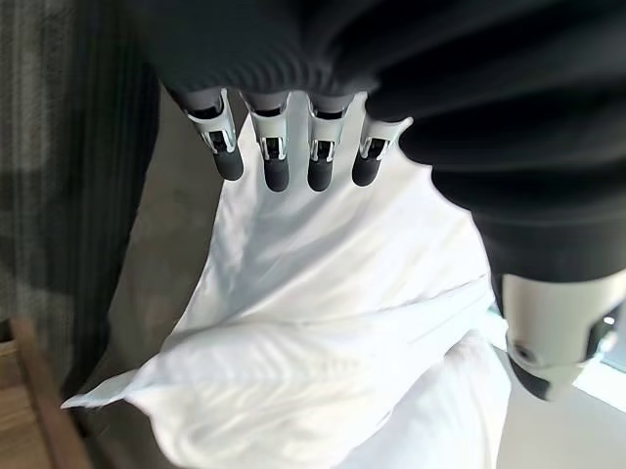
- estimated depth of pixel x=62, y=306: 65.2 centimetres.
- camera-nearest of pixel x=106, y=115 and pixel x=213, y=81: Pixel x=213, y=81.
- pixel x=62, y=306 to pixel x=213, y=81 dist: 79.3 centimetres.
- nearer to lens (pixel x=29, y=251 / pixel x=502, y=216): Pixel x=502, y=216.
